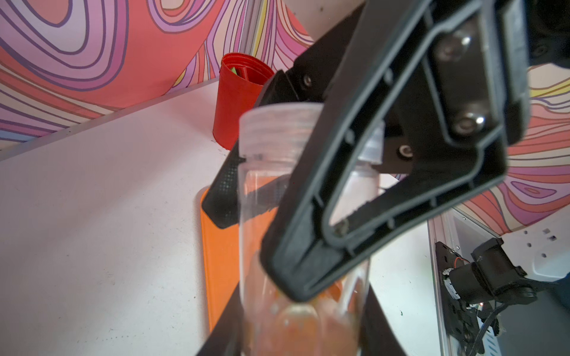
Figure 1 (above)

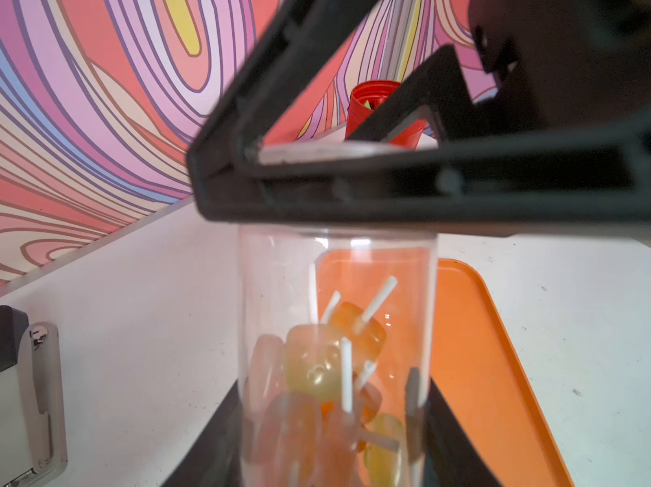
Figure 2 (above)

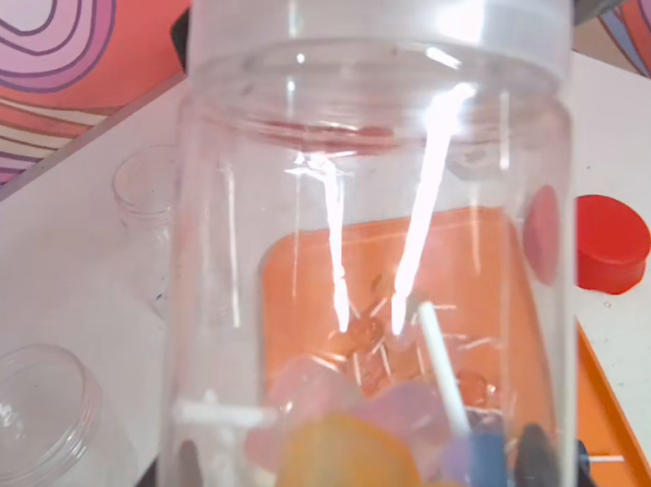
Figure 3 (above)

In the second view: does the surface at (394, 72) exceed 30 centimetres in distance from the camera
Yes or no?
Yes

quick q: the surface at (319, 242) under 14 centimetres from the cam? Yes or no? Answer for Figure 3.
Yes

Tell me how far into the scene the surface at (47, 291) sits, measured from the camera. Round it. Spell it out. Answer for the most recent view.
Forty-four centimetres

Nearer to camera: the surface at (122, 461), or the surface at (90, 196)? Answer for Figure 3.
The surface at (122, 461)

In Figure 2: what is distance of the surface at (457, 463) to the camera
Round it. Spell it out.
Six centimetres

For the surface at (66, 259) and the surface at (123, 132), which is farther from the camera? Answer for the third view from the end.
The surface at (123, 132)

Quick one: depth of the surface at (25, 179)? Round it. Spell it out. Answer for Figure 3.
Fifty-two centimetres

